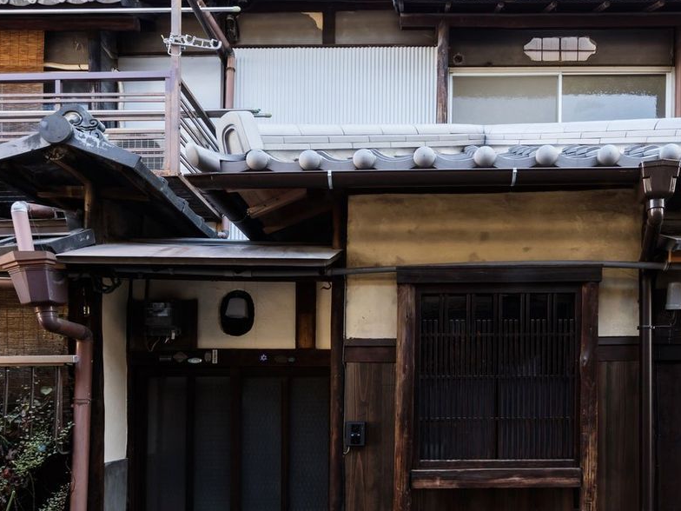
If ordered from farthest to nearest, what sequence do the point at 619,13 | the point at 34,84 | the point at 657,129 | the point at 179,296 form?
the point at 34,84 → the point at 619,13 → the point at 179,296 → the point at 657,129

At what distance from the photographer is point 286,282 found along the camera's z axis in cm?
638

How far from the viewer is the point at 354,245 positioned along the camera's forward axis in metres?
5.47

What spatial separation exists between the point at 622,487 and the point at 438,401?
1.72 metres

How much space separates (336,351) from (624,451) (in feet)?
8.49

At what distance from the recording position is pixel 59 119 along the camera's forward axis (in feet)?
17.0

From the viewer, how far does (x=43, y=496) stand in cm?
586

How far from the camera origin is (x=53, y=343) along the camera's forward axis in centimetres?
600

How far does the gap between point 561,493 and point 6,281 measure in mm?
5071

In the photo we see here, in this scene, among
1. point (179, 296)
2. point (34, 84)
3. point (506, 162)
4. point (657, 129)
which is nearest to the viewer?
point (506, 162)

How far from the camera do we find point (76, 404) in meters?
5.67

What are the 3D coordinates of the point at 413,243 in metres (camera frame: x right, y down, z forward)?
(0.66, -0.10, 5.38)

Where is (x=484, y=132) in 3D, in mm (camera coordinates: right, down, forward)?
(1372, -1152, 5796)

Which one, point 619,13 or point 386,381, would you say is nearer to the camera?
point 386,381

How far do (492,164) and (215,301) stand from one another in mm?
3251

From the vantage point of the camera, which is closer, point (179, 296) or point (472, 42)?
point (179, 296)

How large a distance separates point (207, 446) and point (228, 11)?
5328 millimetres

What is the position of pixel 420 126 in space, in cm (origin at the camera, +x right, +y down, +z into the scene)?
(77, -119, 578)

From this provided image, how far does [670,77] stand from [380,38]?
160 inches

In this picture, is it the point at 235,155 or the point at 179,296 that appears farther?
the point at 179,296

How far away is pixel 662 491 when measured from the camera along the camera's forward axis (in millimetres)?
4923

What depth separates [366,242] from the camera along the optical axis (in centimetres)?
546

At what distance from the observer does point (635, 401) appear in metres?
4.99
